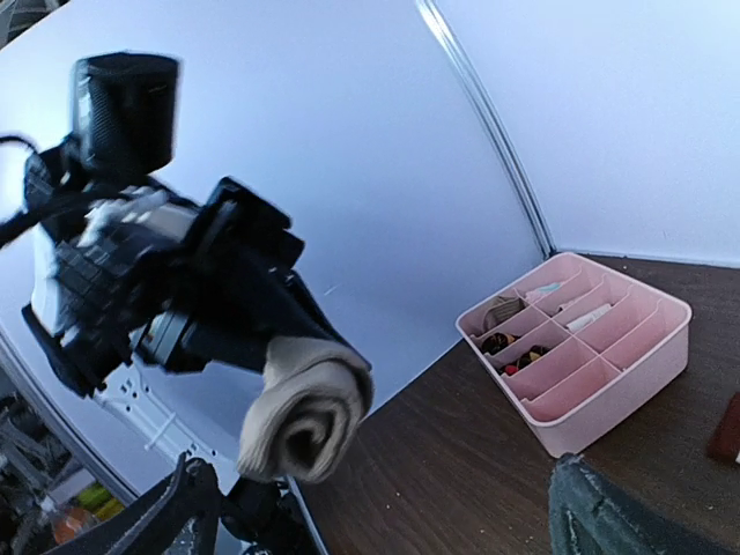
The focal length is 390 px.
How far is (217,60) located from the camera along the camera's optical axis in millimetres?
557

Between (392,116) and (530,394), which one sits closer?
(530,394)

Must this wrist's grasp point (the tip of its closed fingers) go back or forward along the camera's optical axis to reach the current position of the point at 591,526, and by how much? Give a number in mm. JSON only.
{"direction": "back", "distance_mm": 26}

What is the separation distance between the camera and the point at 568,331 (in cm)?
47.5

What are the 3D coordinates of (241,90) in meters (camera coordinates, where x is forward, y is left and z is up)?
(0.581, 0.225, 0.308)

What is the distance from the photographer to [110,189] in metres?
0.182

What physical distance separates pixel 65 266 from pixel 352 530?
498mm

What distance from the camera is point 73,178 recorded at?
0.625 feet

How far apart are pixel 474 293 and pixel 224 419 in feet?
1.798

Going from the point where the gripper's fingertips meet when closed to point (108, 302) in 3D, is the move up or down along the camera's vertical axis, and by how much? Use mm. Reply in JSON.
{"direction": "up", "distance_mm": 46}

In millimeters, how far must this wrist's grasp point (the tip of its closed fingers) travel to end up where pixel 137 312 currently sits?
103

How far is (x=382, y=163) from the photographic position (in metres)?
0.695

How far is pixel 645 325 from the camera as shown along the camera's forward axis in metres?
0.405

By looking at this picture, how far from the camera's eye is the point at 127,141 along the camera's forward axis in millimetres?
167

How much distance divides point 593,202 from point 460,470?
1.818 feet

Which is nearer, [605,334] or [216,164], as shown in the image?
[605,334]

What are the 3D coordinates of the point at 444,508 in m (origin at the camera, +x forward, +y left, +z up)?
(0.414, -0.084, -0.283)

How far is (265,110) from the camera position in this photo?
0.602m

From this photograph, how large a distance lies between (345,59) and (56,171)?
1.904 feet

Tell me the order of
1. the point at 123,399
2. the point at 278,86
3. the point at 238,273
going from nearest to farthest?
the point at 238,273, the point at 123,399, the point at 278,86

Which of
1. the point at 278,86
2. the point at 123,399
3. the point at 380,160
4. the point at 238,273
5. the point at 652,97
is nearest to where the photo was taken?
the point at 238,273

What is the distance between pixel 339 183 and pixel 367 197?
5.7cm

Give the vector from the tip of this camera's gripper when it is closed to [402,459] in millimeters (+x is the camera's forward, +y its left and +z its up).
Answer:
(434, -38, -214)

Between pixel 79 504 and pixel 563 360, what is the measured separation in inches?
38.45

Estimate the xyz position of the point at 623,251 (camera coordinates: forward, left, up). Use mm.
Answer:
(673, -494, 46)

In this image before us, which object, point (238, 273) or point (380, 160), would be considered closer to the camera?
point (238, 273)

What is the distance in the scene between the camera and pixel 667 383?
1.229ft
